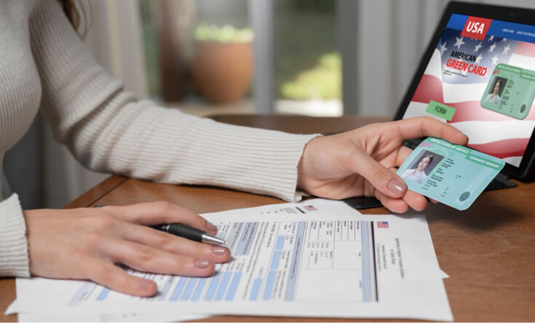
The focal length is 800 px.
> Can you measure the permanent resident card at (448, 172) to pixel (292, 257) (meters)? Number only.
0.175
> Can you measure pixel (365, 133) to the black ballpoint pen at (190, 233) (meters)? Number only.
0.219
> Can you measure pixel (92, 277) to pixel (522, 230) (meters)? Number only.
0.377
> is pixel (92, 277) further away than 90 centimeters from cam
No
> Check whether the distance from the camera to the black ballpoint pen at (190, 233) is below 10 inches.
No
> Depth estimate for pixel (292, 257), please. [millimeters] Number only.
673
